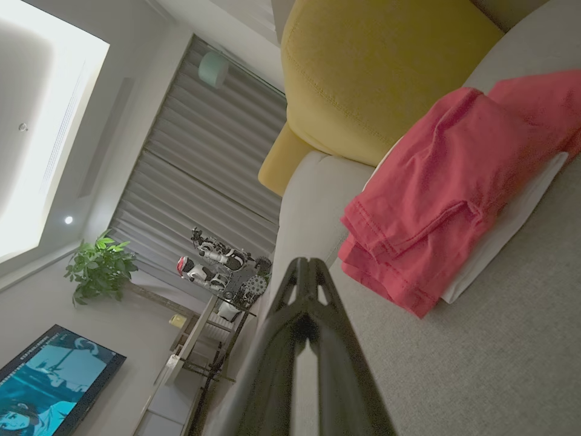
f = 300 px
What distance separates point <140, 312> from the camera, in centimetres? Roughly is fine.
approx. 335 centimetres
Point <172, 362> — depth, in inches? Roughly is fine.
approx. 86 inches
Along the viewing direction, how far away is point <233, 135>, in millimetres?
approx. 3748 millimetres
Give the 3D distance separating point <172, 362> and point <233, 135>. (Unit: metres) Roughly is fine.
approx. 2.60 metres
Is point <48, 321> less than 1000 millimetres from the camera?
nope
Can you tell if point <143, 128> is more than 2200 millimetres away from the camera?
yep
